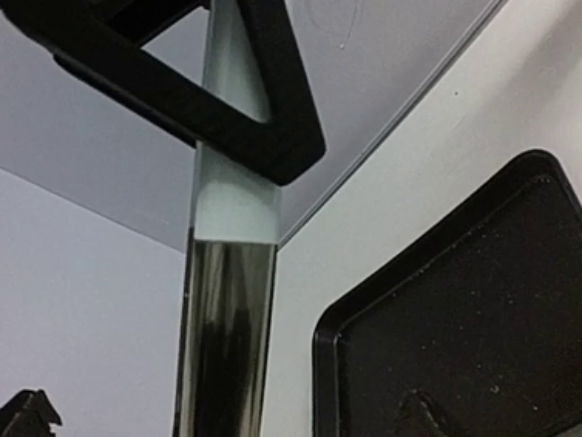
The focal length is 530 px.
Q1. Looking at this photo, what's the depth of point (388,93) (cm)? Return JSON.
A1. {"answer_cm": 71.0}

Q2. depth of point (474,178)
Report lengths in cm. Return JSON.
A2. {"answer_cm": 52.1}

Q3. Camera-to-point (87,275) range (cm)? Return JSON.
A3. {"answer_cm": 73.3}

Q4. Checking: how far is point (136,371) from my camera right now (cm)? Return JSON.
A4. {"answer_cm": 68.4}

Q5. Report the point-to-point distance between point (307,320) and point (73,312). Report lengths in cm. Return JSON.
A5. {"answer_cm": 31.9}

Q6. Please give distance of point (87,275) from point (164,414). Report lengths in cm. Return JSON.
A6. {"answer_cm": 23.2}

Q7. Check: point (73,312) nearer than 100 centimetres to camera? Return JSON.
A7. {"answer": true}

